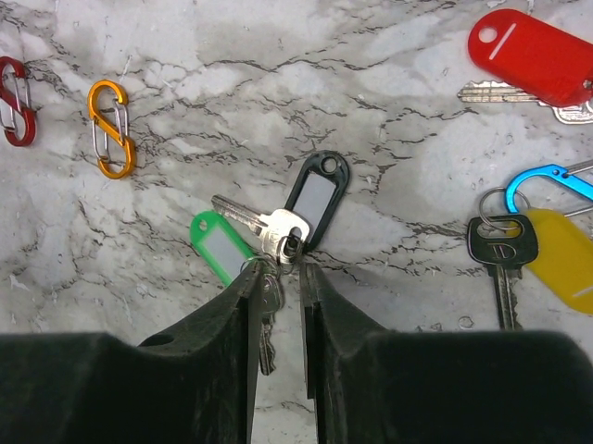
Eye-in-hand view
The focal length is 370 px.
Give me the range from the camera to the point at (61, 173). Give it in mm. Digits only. 208
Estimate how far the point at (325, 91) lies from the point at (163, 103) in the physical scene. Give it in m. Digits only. 0.084
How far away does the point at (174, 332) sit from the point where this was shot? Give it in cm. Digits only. 7.8
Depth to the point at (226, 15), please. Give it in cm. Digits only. 16.8
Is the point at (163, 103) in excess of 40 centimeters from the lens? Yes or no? No
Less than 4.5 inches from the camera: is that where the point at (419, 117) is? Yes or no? No
